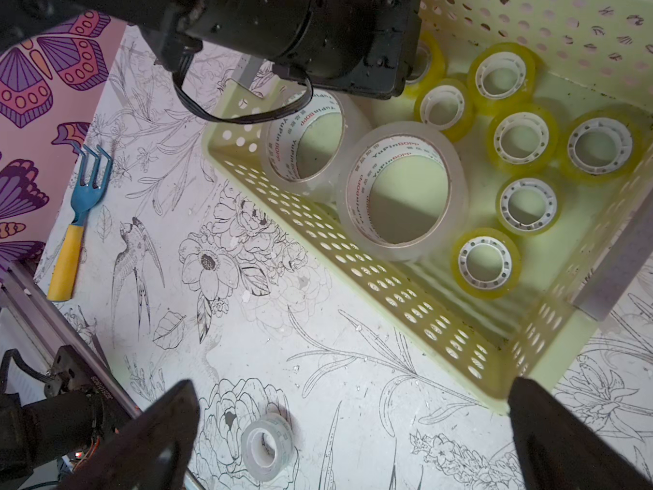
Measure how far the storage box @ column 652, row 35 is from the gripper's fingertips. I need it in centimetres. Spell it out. twenty-three centimetres
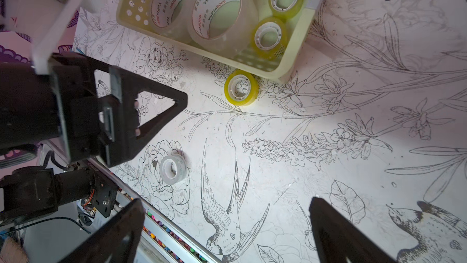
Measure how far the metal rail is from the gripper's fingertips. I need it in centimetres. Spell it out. twenty-nine centimetres
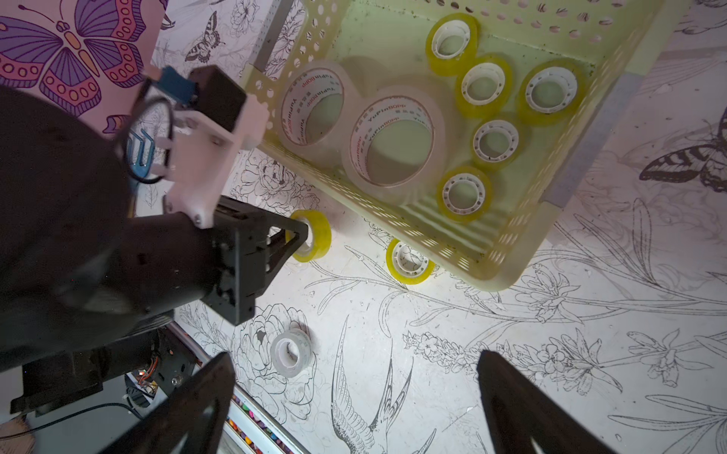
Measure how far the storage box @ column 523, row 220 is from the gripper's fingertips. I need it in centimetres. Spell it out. fifteen centimetres
